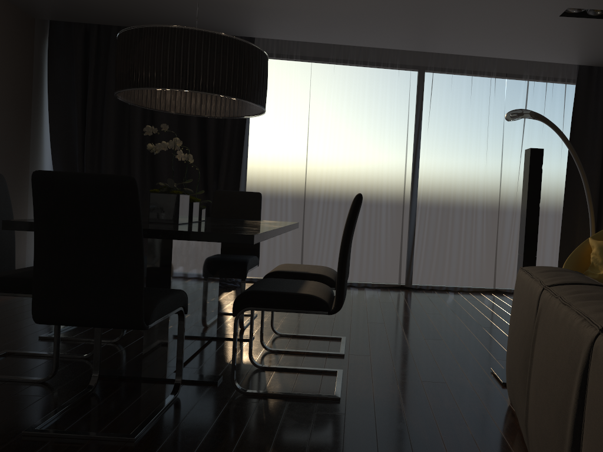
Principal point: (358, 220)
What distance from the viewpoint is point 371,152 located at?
573 centimetres

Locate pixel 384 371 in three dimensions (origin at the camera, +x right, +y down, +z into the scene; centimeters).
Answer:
(14, 83, 286)

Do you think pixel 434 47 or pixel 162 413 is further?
pixel 434 47

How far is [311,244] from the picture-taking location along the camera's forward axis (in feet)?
18.6

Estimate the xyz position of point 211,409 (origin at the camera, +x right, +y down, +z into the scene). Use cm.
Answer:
(-63, 81, 221)

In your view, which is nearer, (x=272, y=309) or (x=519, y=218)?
(x=272, y=309)

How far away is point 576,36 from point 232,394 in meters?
4.09

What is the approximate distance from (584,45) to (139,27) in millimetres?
3915

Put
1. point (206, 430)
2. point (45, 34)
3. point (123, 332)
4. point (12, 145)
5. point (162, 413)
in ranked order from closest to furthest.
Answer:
point (206, 430)
point (162, 413)
point (123, 332)
point (12, 145)
point (45, 34)

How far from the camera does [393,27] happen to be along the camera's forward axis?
4586 mm

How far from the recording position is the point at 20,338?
308cm

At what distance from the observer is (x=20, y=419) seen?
2.01m

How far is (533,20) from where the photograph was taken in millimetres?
4243

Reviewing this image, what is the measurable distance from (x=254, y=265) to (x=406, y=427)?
6.48 feet

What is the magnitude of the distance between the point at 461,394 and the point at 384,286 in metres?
3.21

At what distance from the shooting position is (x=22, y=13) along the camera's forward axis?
15.5 ft

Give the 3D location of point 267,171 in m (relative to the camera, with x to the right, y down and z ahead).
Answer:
(-0.98, -0.53, 5.58)

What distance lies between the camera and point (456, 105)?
5766 millimetres

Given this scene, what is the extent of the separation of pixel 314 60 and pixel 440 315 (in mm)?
3037

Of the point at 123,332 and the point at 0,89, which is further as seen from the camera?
the point at 0,89

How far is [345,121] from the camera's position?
5637 millimetres

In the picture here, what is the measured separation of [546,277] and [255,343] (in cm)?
193

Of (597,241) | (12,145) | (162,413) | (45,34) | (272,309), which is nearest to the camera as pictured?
(162,413)
